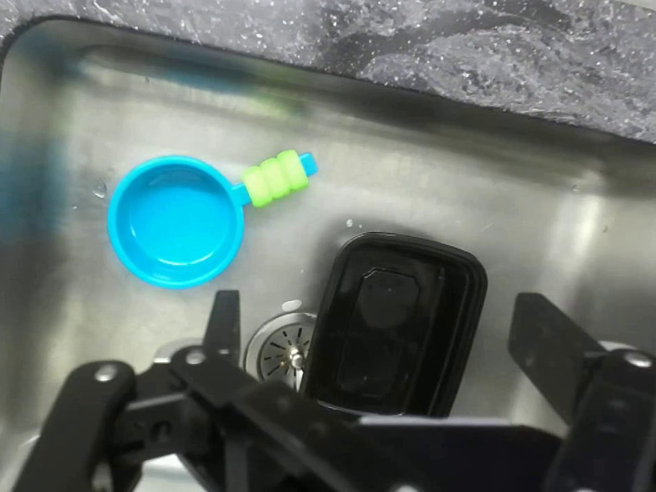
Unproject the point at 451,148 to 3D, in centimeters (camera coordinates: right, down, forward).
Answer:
(12.1, -9.6, 50.8)

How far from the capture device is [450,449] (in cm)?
9.1

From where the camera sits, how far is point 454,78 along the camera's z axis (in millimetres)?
347

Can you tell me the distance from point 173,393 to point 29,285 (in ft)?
1.327

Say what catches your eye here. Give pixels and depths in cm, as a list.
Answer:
- green-handled blue bowl (176, 218): 46.3 cm
- drain strainer (276, 349): 52.1 cm
- black bowl (397, 324): 53.7 cm
- stainless-steel sink (431, 184): 51.2 cm

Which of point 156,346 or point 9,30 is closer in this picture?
point 9,30

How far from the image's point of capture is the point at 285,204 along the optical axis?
490 mm

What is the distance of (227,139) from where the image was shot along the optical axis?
1.528 ft

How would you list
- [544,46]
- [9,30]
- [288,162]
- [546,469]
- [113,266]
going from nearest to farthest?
[546,469], [9,30], [544,46], [288,162], [113,266]

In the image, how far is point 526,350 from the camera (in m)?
0.156

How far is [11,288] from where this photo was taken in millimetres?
395

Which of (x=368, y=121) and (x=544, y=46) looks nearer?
(x=544, y=46)

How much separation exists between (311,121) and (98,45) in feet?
0.642

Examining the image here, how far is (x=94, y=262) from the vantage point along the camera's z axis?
0.467 m

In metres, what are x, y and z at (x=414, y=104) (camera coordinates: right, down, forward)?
(0.064, -0.106, 0.380)

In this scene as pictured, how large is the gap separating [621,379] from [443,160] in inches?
16.42

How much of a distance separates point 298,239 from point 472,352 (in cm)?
22.7

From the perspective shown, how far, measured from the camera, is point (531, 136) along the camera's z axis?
441 millimetres
